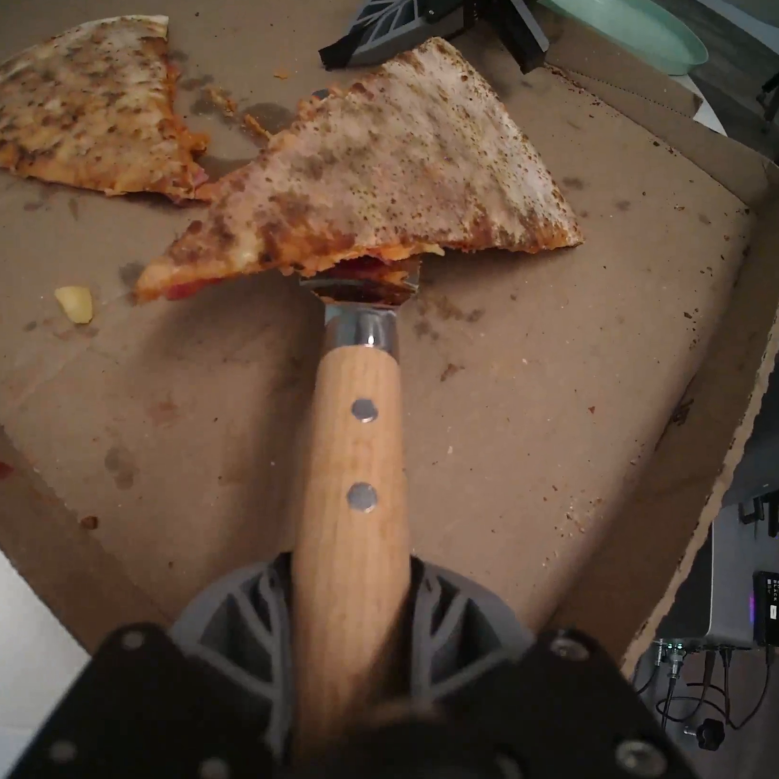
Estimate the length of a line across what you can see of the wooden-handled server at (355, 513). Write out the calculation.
Real size ≈ 2.6 cm
Opposite edges: (301, 512), (407, 515)
Size in the image = √((407 - 301)² + (515 - 512)²) = 106 px
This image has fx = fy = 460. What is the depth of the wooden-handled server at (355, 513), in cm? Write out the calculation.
Depth = focal length · real size / size in the image = 460 · 2.6 / 106 = 11.3 cm
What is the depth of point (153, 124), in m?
0.221
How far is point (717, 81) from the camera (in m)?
1.932
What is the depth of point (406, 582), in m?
0.106
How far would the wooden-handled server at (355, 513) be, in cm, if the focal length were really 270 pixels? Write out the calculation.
Depth = focal length · real size / size in the image = 270 · 2.6 / 106 = 6.6 cm
